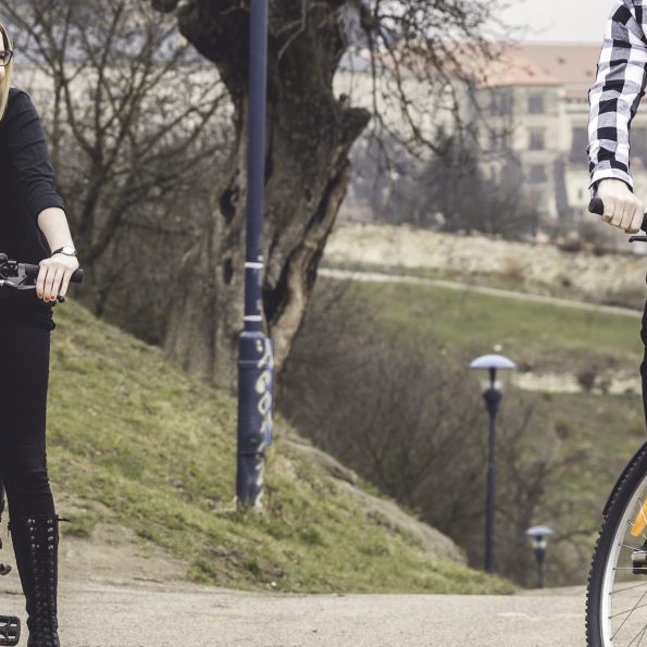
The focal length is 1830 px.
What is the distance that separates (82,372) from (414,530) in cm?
313

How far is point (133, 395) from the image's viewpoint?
1459 centimetres

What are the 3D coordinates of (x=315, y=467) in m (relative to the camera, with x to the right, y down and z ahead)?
(-0.06, 1.16, 14.96)

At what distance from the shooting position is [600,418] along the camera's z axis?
59.5 metres

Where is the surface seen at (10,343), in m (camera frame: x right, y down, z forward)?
(-0.85, 0.05, 5.02)

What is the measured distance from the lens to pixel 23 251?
5050 millimetres

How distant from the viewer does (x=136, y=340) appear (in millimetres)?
18240

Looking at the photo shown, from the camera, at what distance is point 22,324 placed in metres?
5.02

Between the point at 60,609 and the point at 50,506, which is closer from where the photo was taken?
the point at 50,506

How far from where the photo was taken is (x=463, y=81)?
17.7 metres

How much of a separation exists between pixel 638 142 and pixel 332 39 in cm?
5782

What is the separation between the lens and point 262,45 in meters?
11.9

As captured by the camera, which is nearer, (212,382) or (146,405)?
(146,405)

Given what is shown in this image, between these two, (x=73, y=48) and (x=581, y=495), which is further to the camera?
(x=581, y=495)

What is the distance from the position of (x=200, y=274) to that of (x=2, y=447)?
12.9 m

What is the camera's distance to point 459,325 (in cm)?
6928

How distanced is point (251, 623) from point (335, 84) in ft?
38.7

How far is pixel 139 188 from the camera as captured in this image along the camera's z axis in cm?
2744

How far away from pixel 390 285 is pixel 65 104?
4652 cm

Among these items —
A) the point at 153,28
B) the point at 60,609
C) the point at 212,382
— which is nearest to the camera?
the point at 60,609

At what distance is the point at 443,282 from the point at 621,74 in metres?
74.3

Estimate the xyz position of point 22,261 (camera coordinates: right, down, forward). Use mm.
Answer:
(-823, -170, 5043)

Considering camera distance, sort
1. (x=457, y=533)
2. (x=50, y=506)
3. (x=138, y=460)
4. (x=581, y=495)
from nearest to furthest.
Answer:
(x=50, y=506), (x=138, y=460), (x=457, y=533), (x=581, y=495)
